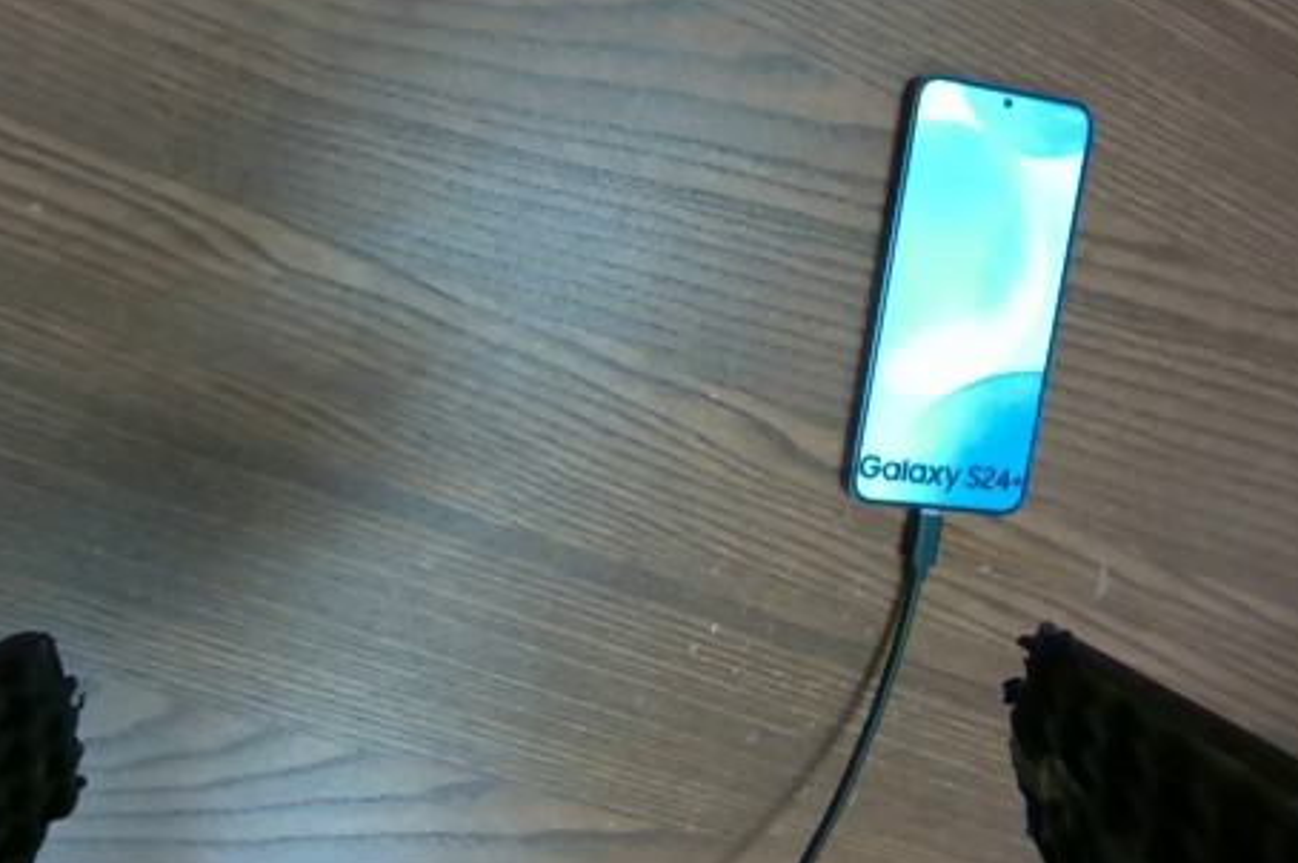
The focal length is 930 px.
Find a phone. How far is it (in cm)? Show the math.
Pixel: (996, 141)
Edge pixels: (936, 507), (1005, 89)
Size in pixels = √((1005 - 936)² + (507 - 89)²) = 424 px
True size ≈ 15.5 cm
Distance = focal length × true size / size in pixels = 930 × 15.5 / 424 = 34.0 cm
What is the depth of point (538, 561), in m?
0.329
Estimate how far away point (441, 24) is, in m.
0.302
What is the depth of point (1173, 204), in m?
0.366
